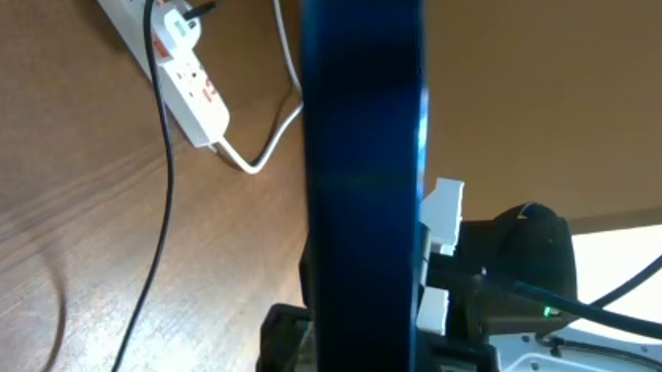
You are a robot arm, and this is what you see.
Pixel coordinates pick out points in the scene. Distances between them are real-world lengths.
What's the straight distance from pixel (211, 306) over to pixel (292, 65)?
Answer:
approx. 43.0 centimeters
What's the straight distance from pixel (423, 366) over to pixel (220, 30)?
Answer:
approx. 65.3 centimeters
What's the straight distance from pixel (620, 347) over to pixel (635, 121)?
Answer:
approx. 57.4 centimeters
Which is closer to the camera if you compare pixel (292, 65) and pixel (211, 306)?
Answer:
pixel (211, 306)
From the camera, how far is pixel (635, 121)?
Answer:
approx. 79.0 centimeters
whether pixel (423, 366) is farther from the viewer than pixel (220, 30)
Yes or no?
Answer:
no
